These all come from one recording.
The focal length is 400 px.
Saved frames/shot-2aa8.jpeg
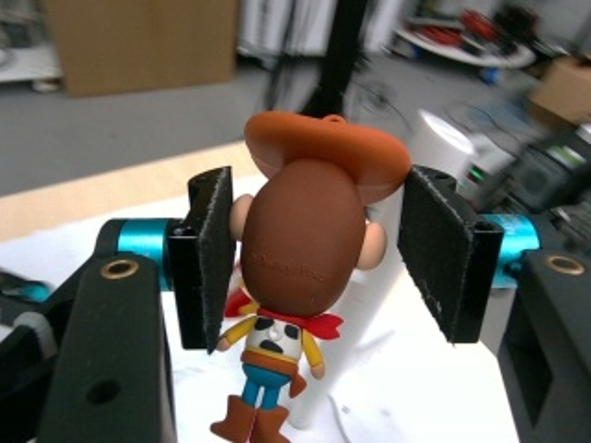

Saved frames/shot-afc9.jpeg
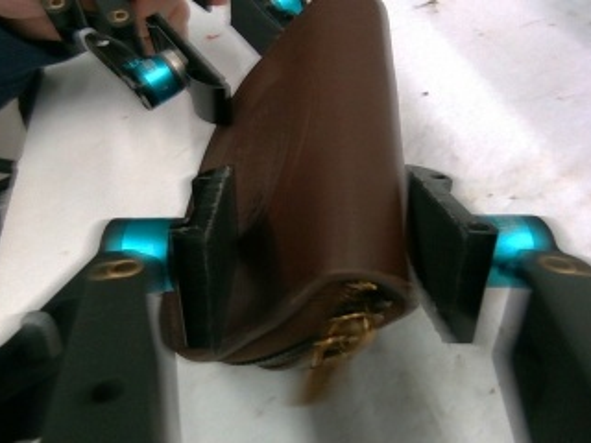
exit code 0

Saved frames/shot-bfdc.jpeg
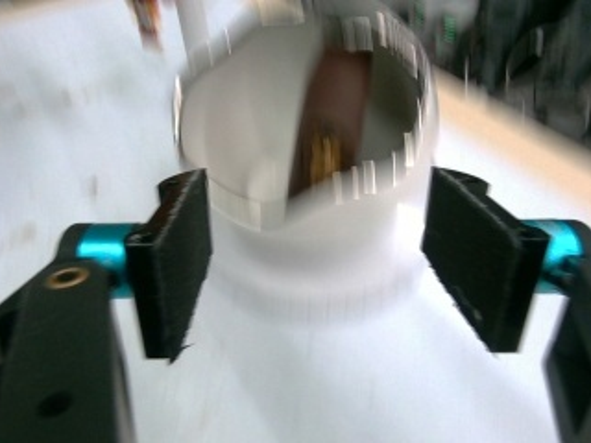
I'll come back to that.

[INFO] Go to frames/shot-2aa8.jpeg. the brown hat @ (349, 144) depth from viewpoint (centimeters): 10
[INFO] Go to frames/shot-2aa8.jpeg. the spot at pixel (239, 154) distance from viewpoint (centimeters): 54
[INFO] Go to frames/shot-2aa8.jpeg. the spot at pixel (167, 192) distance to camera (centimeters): 46
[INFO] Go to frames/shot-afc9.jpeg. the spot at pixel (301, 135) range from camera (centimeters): 10
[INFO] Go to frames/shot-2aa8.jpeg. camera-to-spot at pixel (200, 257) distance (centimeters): 8
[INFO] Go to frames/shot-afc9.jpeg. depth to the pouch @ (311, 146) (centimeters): 9
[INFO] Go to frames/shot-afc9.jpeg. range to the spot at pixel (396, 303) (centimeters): 9
